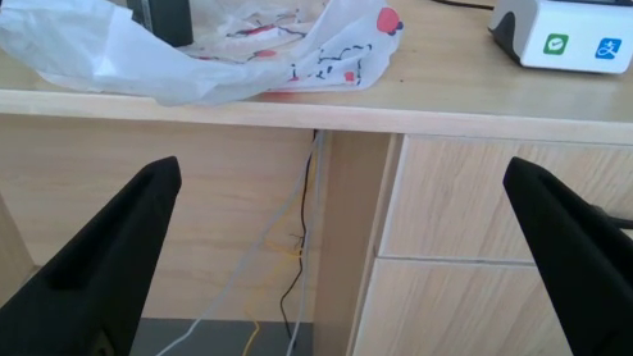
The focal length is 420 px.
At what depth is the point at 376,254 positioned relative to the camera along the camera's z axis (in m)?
0.37

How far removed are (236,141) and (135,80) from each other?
599mm

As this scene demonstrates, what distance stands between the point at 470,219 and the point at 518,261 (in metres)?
0.08

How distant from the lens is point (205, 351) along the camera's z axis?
1.06 metres

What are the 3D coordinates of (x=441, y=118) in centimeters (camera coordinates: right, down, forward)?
(8.4, -4.0, 28.0)

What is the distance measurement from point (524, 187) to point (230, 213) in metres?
0.83

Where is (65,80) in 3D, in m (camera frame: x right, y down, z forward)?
(-0.132, -0.051, 0.216)

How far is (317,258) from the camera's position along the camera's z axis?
0.95 meters

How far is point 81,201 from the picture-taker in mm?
902

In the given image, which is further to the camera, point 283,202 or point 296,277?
point 296,277

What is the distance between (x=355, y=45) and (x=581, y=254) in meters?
0.24

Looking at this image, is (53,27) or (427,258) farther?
(427,258)

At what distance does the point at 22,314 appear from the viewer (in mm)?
70

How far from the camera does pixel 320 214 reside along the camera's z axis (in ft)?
2.89

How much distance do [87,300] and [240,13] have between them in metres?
0.38

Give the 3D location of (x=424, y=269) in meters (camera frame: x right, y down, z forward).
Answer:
(0.098, 0.085, 0.377)

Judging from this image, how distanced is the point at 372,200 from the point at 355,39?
0.457 feet

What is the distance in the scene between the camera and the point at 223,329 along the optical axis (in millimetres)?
1099

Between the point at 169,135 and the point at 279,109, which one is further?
the point at 169,135

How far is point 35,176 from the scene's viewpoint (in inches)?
33.93

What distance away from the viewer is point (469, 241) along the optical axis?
354 mm

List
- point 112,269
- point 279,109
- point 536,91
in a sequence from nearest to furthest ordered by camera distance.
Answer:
point 112,269
point 279,109
point 536,91

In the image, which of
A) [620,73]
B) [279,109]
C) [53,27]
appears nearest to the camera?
[53,27]
